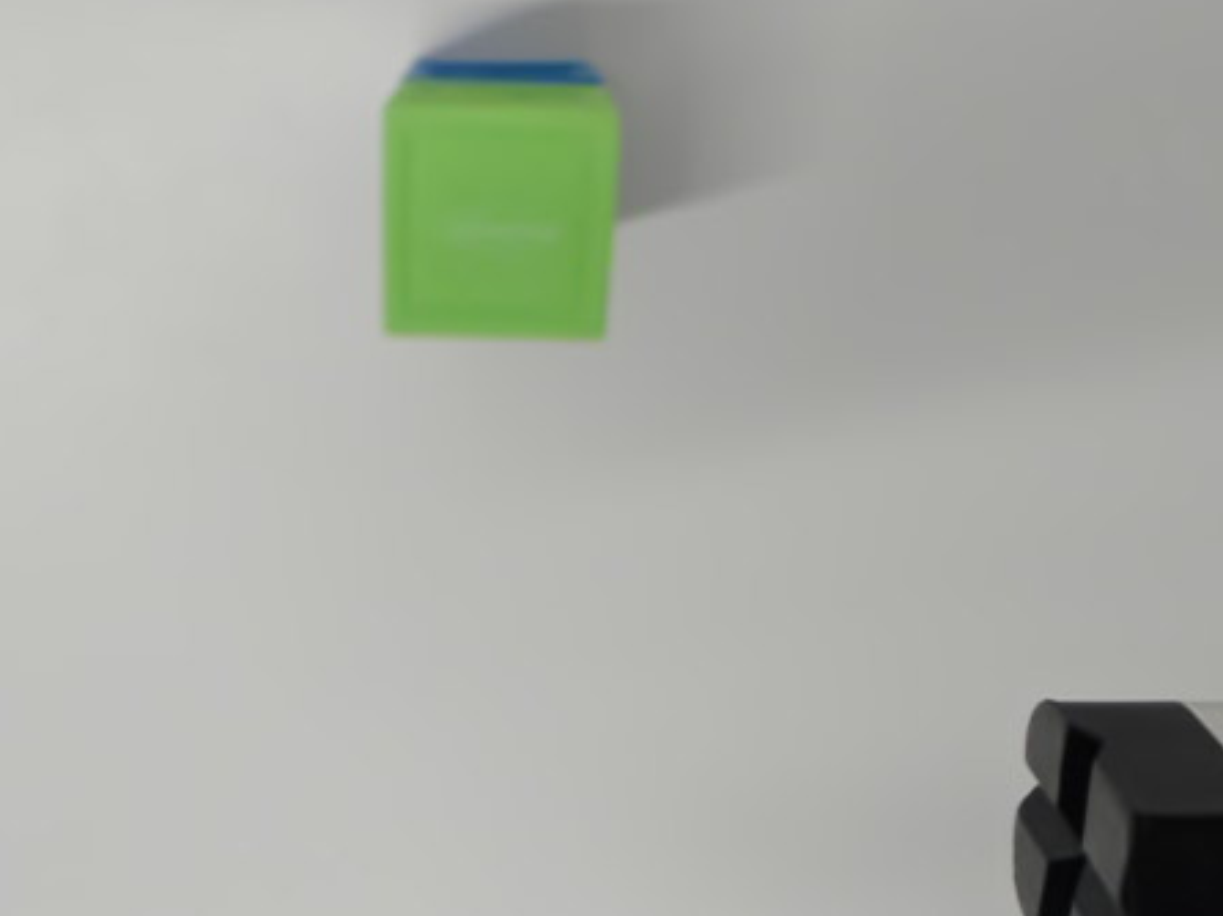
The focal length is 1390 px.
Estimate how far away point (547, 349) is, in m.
0.441
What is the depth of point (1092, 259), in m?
0.431
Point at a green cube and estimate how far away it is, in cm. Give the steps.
Pixel: (500, 174)
Edges: (385, 200), (615, 200)
Apparent size = 615 - 385 = 230 px
Physical size ~ 5.3 cm
Distance from the camera = focal length * physical size / apparent size = 1390 * 5.3 / 230 = 32.0 cm
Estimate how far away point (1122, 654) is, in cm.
47.0
